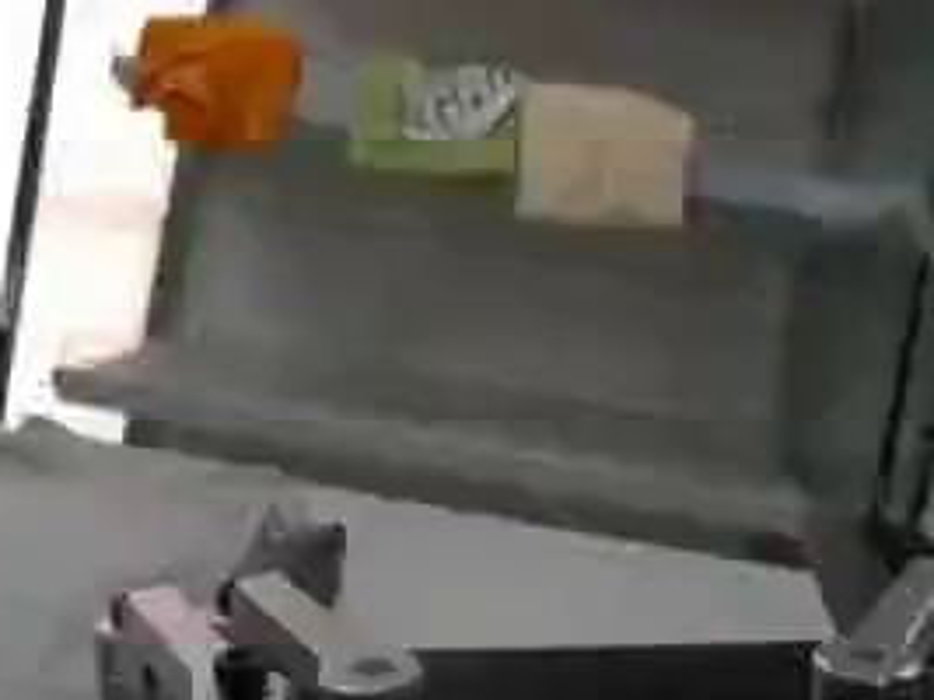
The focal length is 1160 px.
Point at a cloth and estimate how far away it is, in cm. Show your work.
Pixel: (606, 138)
Opposite edges: (519, 149), (686, 163)
Size in pixels = sqrt((686 - 519)^2 + (163 - 149)^2) = 168 px
Physical size ≈ 18.9 cm
Depth = focal length * physical size / size in pixels = 1160 * 18.9 / 168 = 130.5 cm
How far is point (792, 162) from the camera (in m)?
1.633
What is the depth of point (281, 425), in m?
1.289
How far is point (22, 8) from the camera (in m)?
1.881
